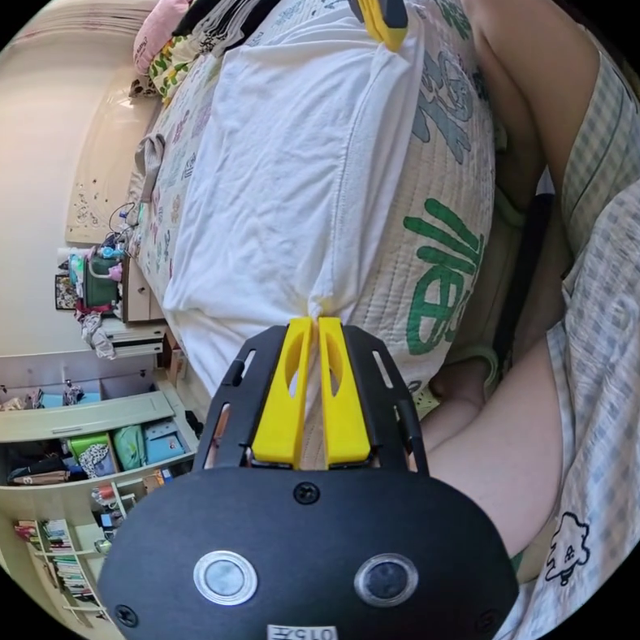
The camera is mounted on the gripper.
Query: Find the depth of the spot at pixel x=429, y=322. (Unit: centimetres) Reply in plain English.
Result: Along the camera's viewing axis, the spot at pixel x=429, y=322 is 19.4 centimetres out.
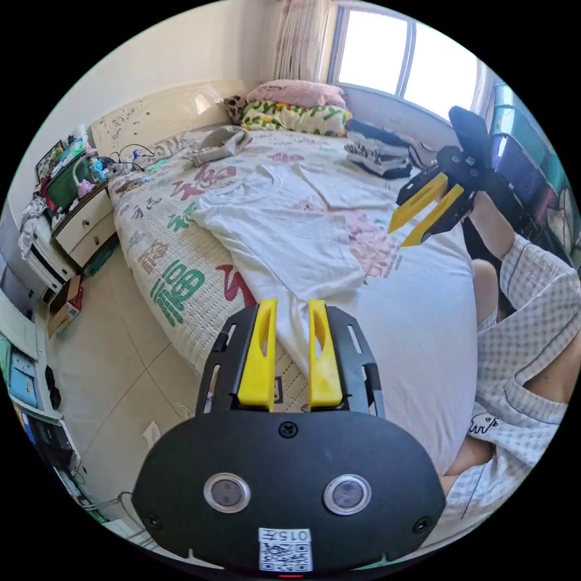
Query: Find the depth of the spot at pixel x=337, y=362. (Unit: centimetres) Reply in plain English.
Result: Along the camera's viewing axis, the spot at pixel x=337, y=362 is 7.5 centimetres out.
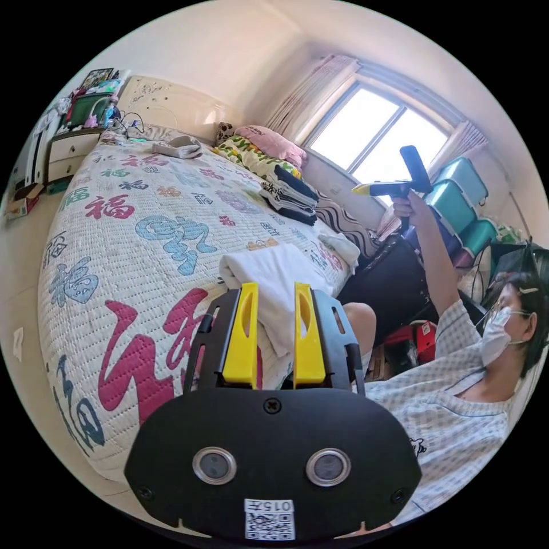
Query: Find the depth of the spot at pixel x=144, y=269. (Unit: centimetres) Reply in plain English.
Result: Along the camera's viewing axis, the spot at pixel x=144, y=269 is 18.2 centimetres out.
